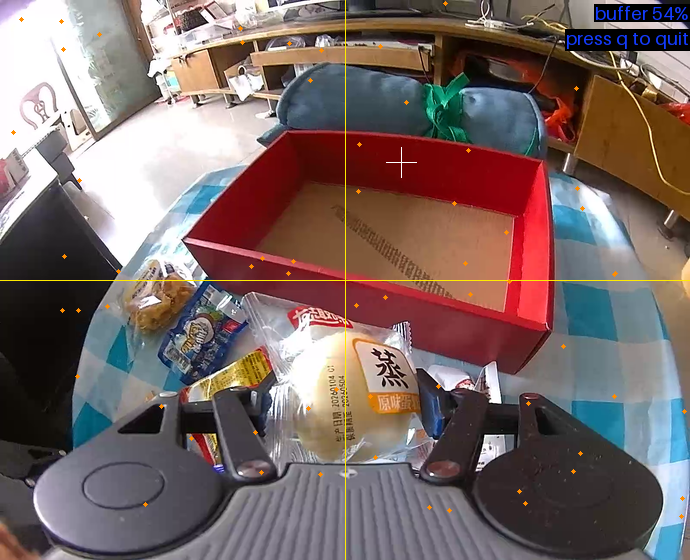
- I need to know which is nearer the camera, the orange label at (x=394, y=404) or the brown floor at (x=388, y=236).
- Going with the orange label.
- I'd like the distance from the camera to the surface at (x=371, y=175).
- Looks like 33.3 centimetres.
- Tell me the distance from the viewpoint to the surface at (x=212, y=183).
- The surface at (x=212, y=183) sits about 41.0 centimetres away.
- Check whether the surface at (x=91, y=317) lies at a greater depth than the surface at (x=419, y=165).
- Yes.
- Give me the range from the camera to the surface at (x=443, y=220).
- Looks like 30.4 centimetres.
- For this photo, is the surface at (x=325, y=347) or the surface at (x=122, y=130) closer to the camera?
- Should be the surface at (x=325, y=347).
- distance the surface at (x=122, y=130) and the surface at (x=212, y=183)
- Somewhere around 232.0 centimetres.
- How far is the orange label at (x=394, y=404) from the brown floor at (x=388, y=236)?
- The distance is about 21.6 centimetres.
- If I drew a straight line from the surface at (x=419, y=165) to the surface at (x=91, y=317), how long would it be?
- I'd say 56.9 centimetres.
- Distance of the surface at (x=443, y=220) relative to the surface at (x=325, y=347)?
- I'd say 23.2 centimetres.
